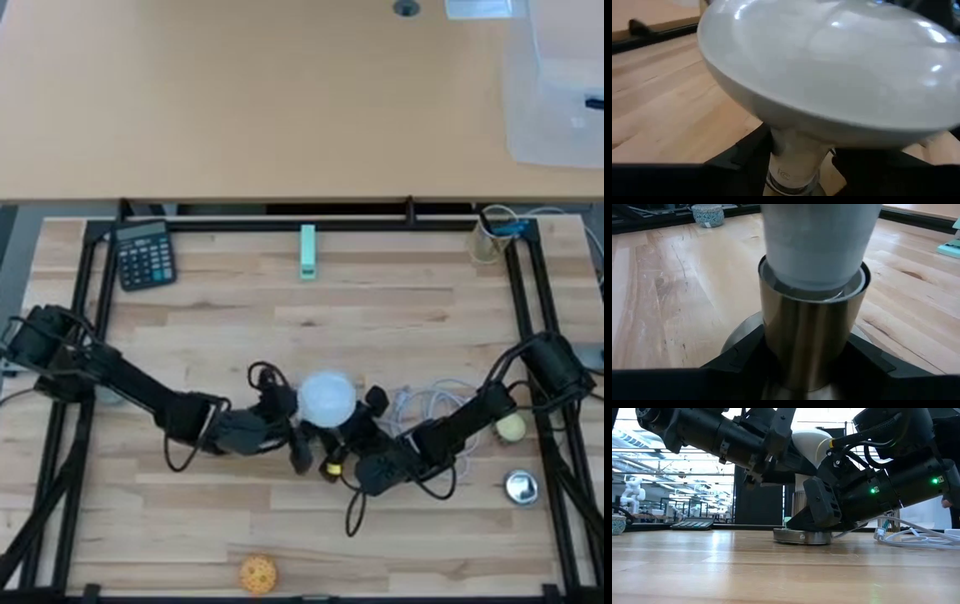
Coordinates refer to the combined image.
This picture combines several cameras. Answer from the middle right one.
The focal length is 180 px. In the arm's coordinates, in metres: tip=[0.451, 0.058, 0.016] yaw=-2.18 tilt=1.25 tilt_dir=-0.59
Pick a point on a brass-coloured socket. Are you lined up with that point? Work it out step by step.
Brass-coloured socket: pixel (812, 332)
Spot straight below the gripper: (804, 359)
Offset right in the picture ≈ 0.002 m
Offset up in the picture ≈ -0.032 m, ignoring height (the point only appears above the landing spot because of the viewpoint)
Picture right, in the arm's axes = (cos(yaw), sin(yaw)) = (cos(-2.18), sin(-2.18)) = (-0.572, -0.820)
Picture up, in the arm's axes = (-sin(yaw), cos(yaw)) = (0.820, -0.572)
Move = offset right × picture right + offset up × picture up = 0.002 × (-0.572, -0.820) + (-0.032) × (0.820, -0.572) = (-0.027, 0.017) m
Goal = tip + move = (0.451, 0.058) + (-0.027, 0.017) = (0.424, 0.075) m
Distance to move = √((-0.027)² + 0.017²) = 0.032 m
Lined up (within 0.02 m)? 0.032 ≥ 0.02, so no
